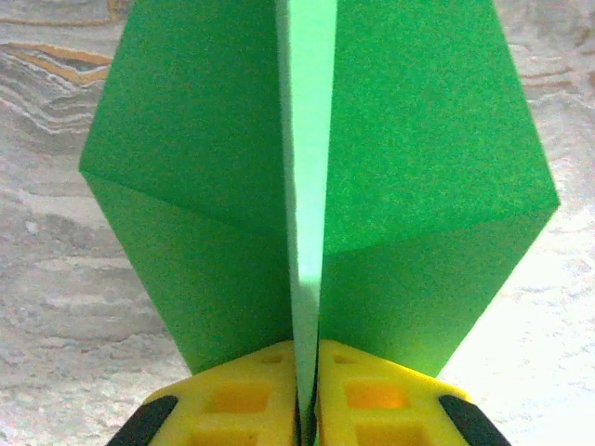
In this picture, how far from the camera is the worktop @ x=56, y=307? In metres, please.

0.091 metres

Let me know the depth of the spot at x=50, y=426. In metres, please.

0.098 metres

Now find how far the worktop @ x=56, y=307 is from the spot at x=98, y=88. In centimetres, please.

5.5 centimetres

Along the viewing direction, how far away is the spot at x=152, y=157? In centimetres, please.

5.8 centimetres

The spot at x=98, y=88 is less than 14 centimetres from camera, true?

yes

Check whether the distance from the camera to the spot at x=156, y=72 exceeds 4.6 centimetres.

yes

